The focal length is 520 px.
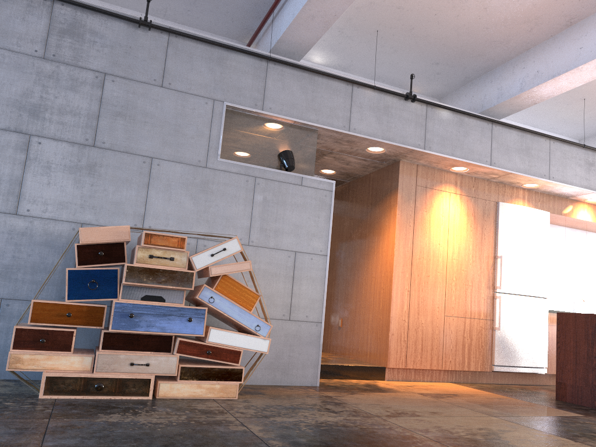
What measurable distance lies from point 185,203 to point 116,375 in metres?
1.75

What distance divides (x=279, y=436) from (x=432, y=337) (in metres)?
3.80

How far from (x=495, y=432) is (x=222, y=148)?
139 inches

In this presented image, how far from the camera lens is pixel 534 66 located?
592 cm

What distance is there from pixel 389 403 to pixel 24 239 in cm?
340

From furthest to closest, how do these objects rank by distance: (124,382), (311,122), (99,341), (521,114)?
(521,114)
(311,122)
(99,341)
(124,382)

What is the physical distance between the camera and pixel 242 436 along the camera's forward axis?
293cm

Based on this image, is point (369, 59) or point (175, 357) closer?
point (175, 357)

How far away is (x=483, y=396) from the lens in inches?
217

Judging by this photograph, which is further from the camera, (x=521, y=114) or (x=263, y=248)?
(x=521, y=114)

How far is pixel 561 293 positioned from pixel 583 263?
0.60 metres

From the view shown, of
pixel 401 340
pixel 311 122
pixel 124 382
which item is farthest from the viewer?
pixel 401 340

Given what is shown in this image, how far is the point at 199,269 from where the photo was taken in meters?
4.08

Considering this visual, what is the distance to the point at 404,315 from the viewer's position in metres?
6.29

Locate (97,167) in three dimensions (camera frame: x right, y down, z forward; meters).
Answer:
(-1.98, -0.60, 4.59)

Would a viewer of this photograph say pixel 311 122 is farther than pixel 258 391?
Yes

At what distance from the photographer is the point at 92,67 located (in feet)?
15.3

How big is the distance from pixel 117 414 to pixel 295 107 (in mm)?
3462

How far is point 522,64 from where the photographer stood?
20.0ft

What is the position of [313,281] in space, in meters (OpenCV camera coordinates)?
(-0.07, 0.49, 5.32)

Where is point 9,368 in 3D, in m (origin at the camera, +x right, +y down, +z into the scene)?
(-2.13, 0.92, 3.53)

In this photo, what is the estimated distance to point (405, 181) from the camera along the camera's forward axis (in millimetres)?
6503

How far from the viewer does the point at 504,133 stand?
261 inches
